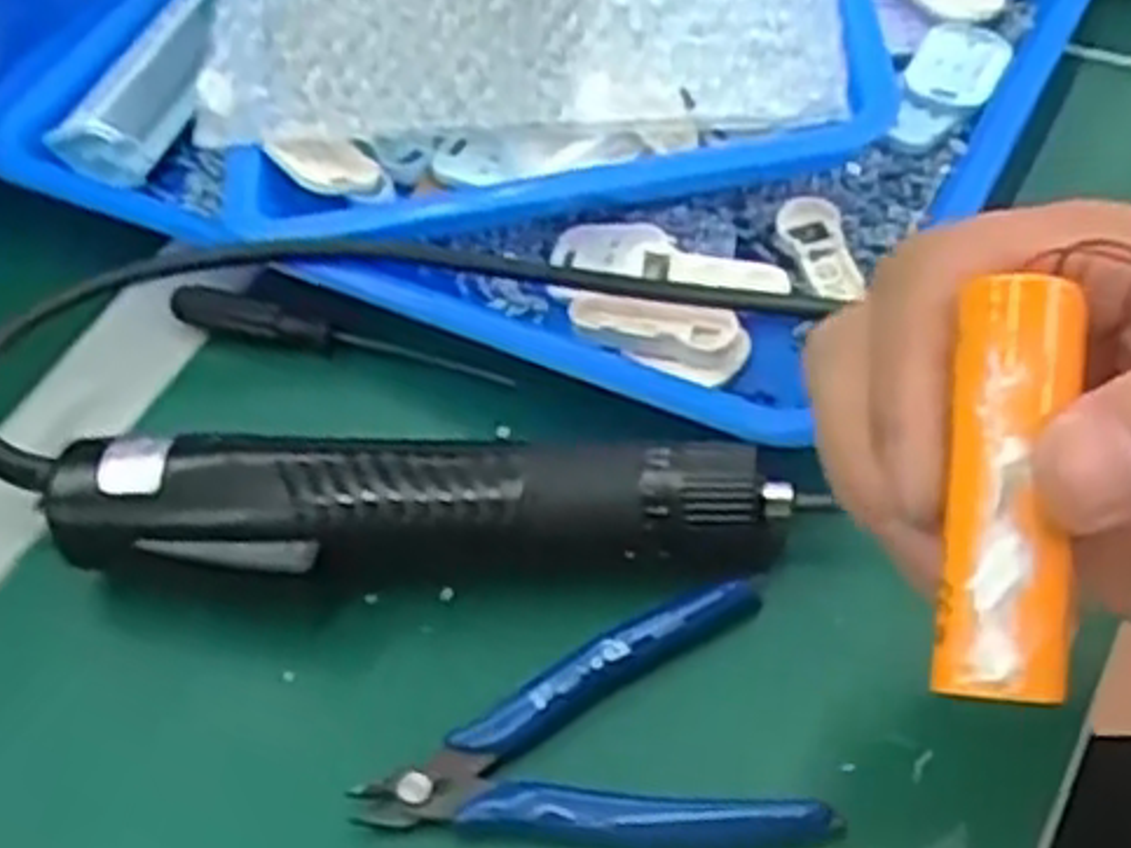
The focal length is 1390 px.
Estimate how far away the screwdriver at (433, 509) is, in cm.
38.7
